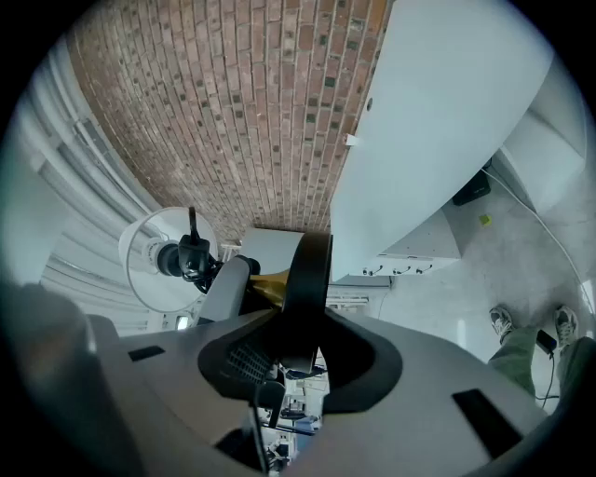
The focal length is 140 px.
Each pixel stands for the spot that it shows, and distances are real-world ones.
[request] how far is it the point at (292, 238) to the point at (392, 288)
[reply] Somewhere around 1.112 metres.
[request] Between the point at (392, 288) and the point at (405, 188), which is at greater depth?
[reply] I'd go with the point at (392, 288).
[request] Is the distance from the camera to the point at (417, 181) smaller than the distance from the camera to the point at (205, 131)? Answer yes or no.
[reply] yes
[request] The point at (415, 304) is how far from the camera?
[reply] About 0.891 metres from the camera.
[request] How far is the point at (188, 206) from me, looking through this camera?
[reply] It's roughly 1.184 metres from the lens.
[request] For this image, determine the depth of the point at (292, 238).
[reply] Roughly 1.347 metres from the viewpoint.
